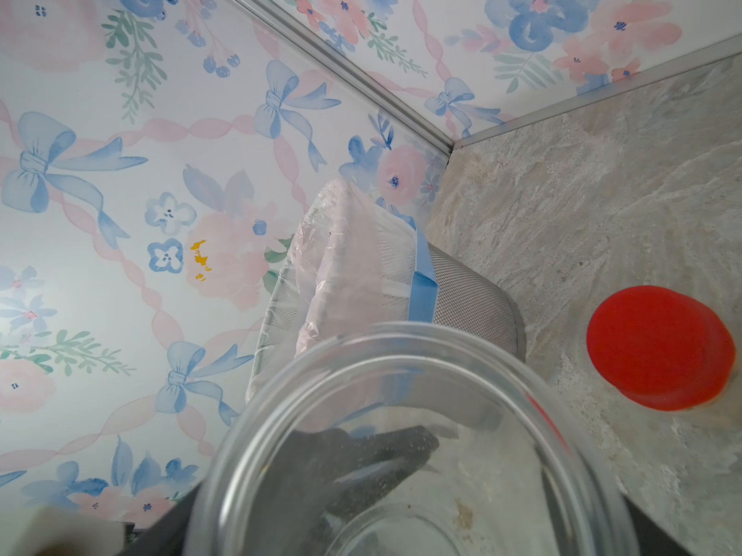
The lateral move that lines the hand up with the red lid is 5.8 in right.
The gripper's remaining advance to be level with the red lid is 3.5 in.
